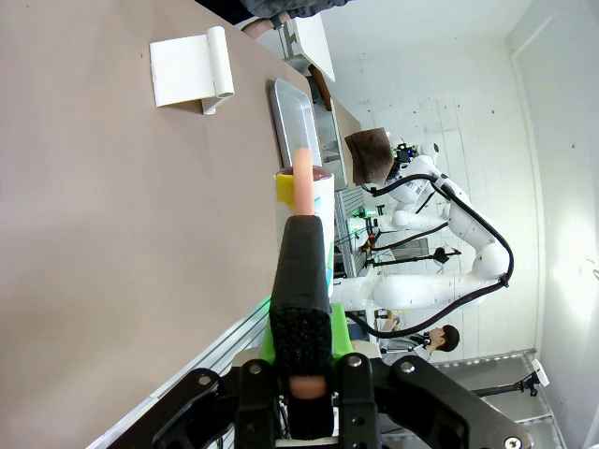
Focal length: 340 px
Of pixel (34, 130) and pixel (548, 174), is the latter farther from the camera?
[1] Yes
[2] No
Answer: [1] Yes
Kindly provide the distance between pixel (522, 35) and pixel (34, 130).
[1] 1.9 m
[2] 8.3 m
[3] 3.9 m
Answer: [3] 3.9 m
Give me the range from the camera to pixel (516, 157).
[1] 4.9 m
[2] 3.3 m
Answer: [2] 3.3 m
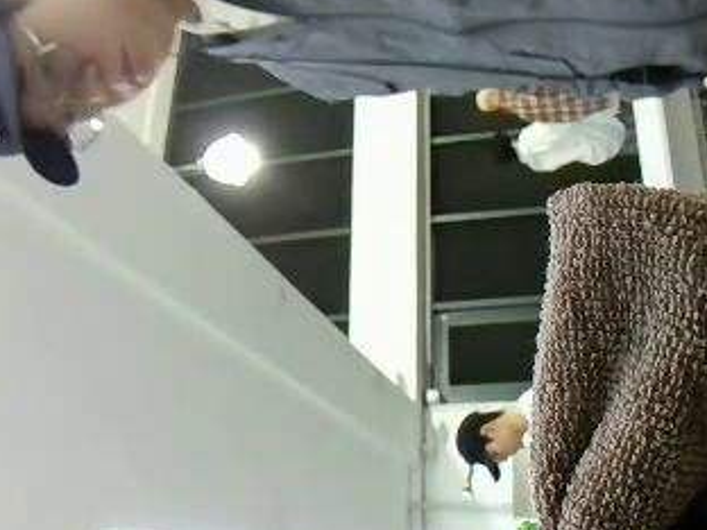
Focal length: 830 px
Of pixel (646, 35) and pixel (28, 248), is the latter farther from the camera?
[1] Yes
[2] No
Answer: [1] Yes
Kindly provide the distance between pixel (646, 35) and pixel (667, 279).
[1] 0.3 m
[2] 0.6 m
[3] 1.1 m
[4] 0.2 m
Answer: [2] 0.6 m
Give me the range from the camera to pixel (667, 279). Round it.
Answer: 0.1 m
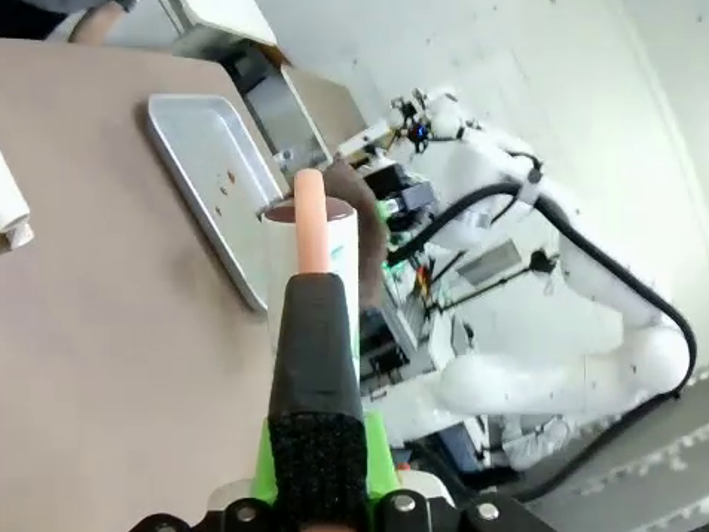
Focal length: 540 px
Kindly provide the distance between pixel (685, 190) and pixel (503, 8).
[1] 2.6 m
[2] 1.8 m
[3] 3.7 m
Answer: [2] 1.8 m
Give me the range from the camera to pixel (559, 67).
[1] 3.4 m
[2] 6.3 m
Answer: [1] 3.4 m
